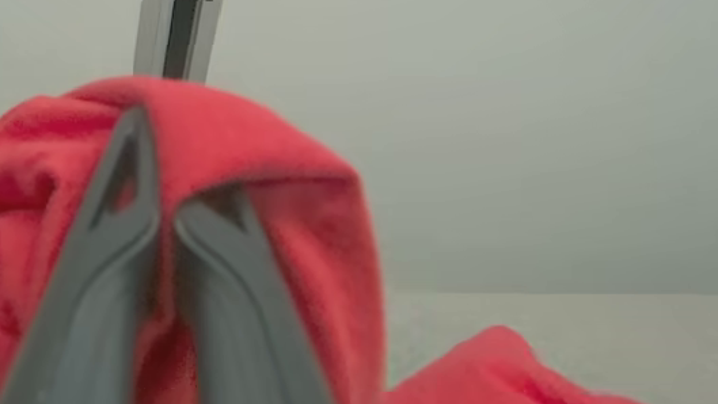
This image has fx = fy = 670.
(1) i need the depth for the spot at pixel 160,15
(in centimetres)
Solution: 58.4 centimetres
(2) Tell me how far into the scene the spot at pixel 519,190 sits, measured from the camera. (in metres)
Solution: 0.895 metres
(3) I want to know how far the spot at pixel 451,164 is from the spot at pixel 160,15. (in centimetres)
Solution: 39.2 centimetres
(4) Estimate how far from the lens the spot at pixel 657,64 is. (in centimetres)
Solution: 87.1 centimetres
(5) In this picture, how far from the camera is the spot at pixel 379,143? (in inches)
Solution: 30.2 inches
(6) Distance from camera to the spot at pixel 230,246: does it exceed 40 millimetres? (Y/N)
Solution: Y
